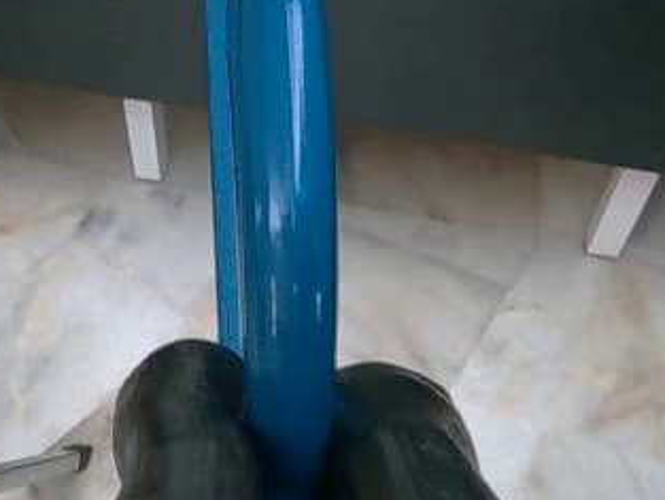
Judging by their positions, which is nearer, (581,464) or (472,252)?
(581,464)

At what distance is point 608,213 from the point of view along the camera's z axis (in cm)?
102.7

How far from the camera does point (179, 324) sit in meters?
0.967

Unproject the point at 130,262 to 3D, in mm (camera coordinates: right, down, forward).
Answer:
(-244, 15, 1028)

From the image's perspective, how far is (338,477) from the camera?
2.99 inches

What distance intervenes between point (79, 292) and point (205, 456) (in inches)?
38.02

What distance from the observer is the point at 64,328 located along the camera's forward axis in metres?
0.954

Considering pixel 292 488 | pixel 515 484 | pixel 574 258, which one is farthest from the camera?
pixel 574 258

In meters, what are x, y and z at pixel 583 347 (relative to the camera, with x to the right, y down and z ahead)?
(0.271, 0.109, 0.979)

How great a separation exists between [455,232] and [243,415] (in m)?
1.016

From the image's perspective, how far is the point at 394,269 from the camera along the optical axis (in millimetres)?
1042

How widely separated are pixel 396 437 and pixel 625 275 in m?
1.031

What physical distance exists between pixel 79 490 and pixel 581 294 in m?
0.600

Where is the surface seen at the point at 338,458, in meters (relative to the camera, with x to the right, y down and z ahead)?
(0.001, 0.019, 0.078)

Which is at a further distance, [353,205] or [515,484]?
[353,205]

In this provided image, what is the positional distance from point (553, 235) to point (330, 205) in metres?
1.045

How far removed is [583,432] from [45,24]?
0.683 m

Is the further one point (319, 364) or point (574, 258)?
point (574, 258)

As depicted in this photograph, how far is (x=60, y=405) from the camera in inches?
34.82

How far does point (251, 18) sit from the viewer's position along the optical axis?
83mm

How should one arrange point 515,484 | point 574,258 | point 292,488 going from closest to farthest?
point 292,488, point 515,484, point 574,258

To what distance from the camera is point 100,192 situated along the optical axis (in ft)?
3.638

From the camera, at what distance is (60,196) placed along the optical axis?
110.1 cm
